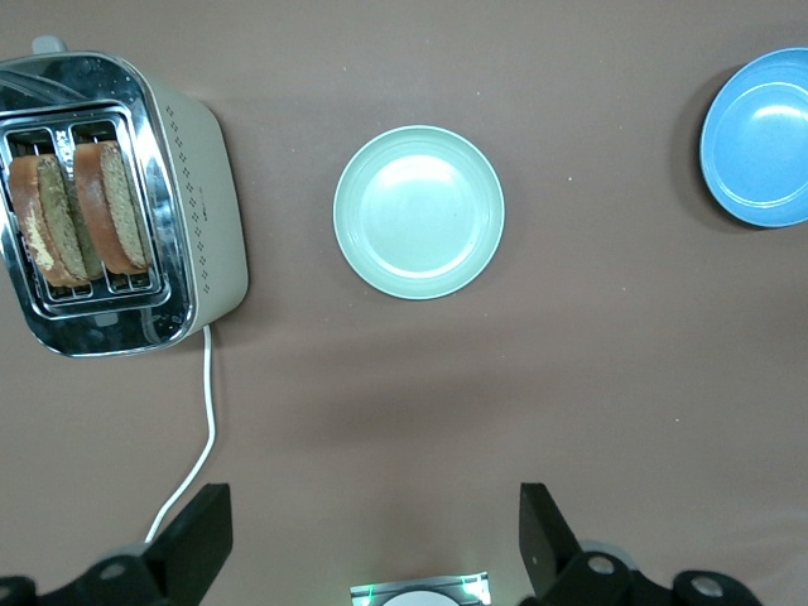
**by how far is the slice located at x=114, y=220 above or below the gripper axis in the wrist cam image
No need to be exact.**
11 cm up

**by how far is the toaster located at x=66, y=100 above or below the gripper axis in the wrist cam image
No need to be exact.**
21 cm up

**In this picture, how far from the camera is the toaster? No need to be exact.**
about 39 cm

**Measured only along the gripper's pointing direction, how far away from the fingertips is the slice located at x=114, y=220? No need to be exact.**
about 22 cm

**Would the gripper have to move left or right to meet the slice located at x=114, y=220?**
left

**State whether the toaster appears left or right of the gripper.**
left

